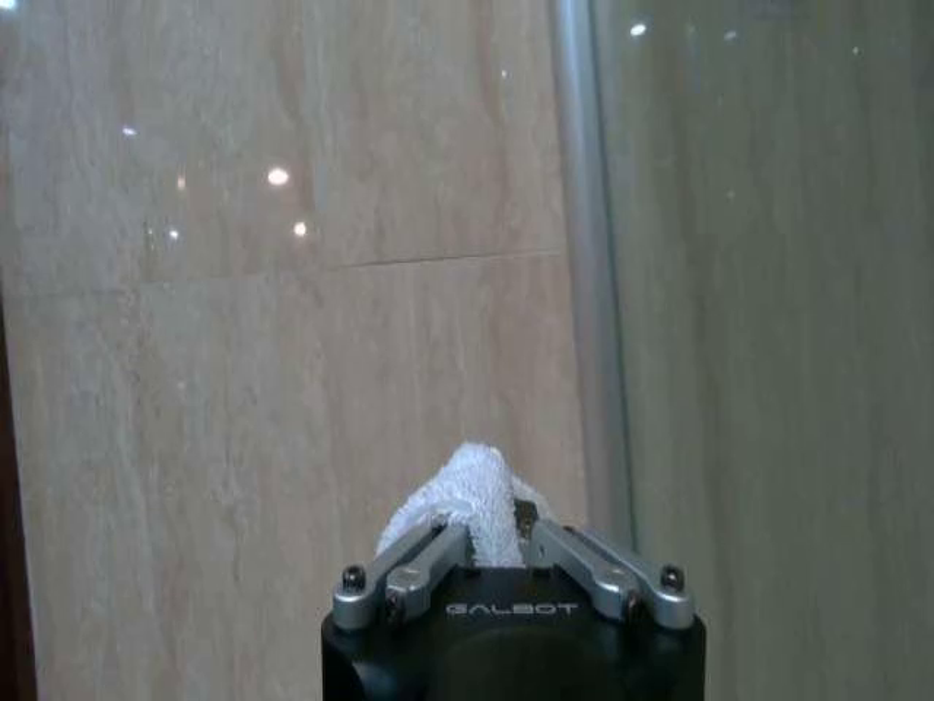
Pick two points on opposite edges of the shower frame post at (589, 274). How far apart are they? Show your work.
Actual span ≈ 4.6 cm
Edge pixels: (570, 276), (614, 272)
Span in pixels = √((614 − 570)² + (276 − 272)²) = 44 px
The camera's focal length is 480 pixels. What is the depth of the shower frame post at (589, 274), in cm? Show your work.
Depth = focal length × actual span ÷ span in pixels = 480 × 4.6 ÷ 44 = 50.2 cm
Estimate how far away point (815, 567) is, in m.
0.586
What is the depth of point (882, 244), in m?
0.637
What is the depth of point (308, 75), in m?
0.457
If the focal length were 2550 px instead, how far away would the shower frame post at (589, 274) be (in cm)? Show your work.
Depth = focal length × actual span ÷ span in pixels = 2550 × 4.6 ÷ 44 = 266.6 cm
